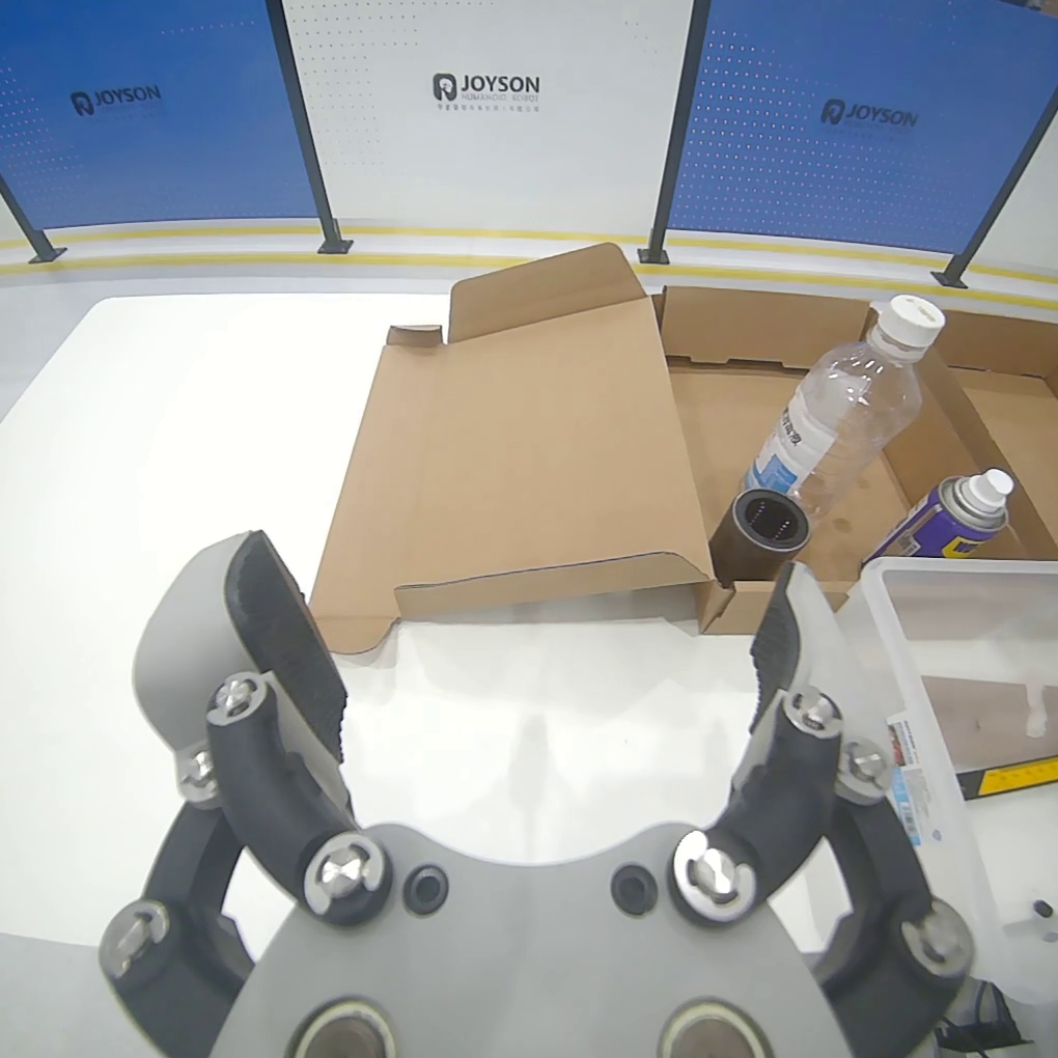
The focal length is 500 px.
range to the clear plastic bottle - 286 mm
